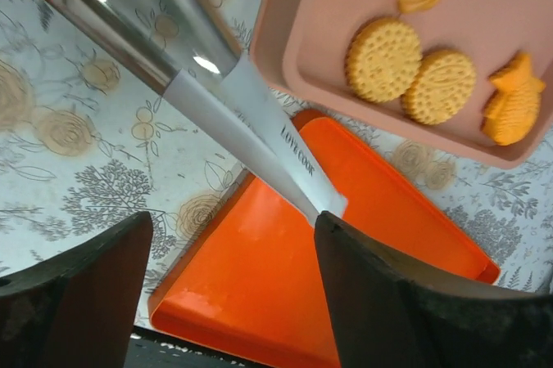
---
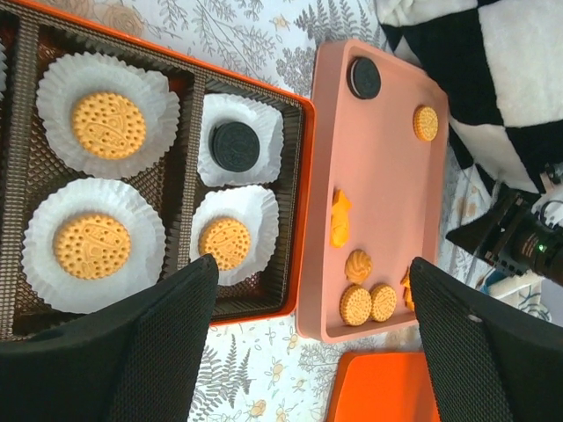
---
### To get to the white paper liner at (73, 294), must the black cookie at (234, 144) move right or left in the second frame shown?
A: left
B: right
A

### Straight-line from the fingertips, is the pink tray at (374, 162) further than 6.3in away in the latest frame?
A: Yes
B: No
A

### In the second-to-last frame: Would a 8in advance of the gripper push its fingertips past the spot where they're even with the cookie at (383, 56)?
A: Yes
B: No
A

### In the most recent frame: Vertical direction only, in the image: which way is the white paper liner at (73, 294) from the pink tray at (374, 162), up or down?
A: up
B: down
B

